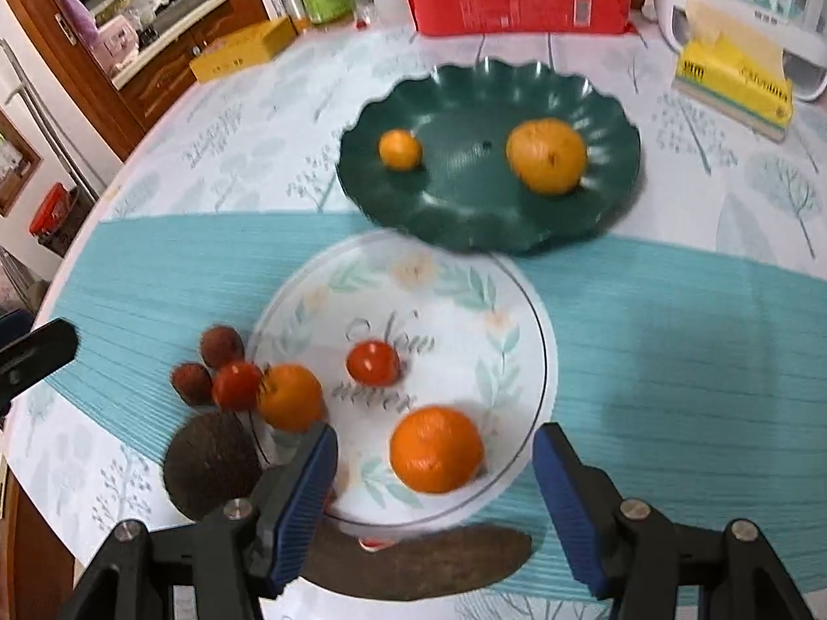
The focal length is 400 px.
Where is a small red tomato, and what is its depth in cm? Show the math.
Position in the image: (372, 362)
Endpoints: (346, 363), (400, 363)
Span in pixels = 400 - 346 = 54 px
Physical span ≈ 3.0 cm
Depth = focal length * physical span / span in pixels = 400 * 3.0 / 54 = 22.2 cm
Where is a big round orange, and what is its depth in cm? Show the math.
Position in the image: (436, 450)
Endpoints: (391, 468), (478, 431)
Span in pixels = sqrt((478 - 391)^2 + (468 - 431)^2) = 95 px
Physical span ≈ 4.5 cm
Depth = focal length * physical span / span in pixels = 400 * 4.5 / 95 = 18.9 cm
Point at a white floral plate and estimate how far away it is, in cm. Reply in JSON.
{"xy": [518, 293], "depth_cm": 24.1}
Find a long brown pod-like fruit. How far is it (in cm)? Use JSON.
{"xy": [425, 560], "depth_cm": 15.9}
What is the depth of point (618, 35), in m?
0.381
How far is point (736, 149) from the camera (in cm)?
26.8
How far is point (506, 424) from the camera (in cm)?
20.9
